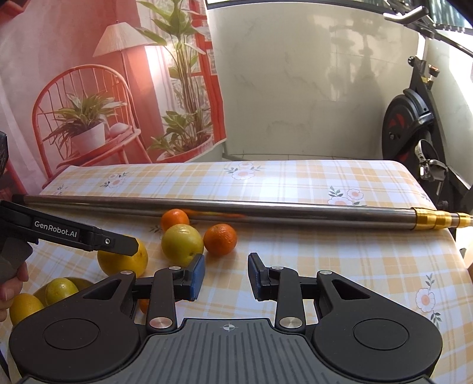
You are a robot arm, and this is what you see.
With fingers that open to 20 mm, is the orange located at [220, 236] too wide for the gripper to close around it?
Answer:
yes
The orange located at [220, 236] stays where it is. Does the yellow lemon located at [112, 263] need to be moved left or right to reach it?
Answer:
right
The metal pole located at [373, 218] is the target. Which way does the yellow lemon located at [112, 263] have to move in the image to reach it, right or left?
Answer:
right
